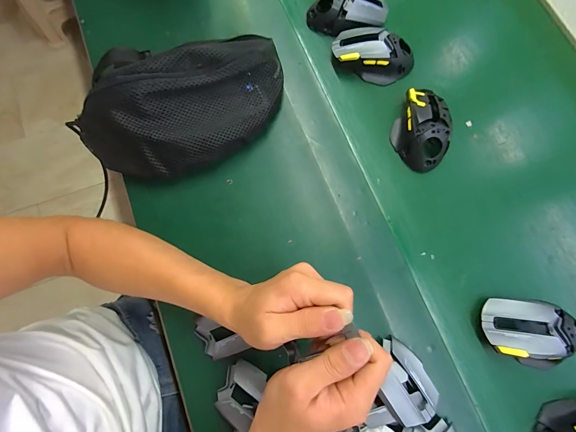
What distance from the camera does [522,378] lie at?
34.0 cm

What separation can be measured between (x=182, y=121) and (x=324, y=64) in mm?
231

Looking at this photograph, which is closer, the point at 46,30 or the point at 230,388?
the point at 230,388

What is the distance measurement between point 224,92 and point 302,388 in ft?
1.088

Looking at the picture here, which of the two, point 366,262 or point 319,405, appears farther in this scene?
point 366,262

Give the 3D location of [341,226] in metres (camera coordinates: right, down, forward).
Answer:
(0.069, 0.013, 0.378)

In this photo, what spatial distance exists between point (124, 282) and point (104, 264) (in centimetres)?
2.8

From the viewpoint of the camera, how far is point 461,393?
0.334 metres

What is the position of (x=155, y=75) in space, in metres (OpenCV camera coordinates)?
(-0.152, -0.162, 0.339)

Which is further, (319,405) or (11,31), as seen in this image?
(11,31)

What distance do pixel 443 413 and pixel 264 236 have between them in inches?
11.25

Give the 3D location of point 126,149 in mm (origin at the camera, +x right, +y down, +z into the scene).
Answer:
(-200, -83, 363)

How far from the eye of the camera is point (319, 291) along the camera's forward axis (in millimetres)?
226

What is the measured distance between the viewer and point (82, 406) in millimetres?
324

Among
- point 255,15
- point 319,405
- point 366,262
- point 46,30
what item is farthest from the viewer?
point 46,30

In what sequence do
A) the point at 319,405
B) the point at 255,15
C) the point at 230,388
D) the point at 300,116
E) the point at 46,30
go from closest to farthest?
the point at 319,405, the point at 230,388, the point at 300,116, the point at 255,15, the point at 46,30

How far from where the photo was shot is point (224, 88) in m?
0.366

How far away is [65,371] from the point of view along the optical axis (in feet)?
1.105

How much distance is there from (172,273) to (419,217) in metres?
0.313

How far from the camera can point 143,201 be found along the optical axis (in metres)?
0.385

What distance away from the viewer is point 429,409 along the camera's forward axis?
1.002 feet

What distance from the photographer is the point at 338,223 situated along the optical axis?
378 mm

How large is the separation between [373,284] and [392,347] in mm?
72
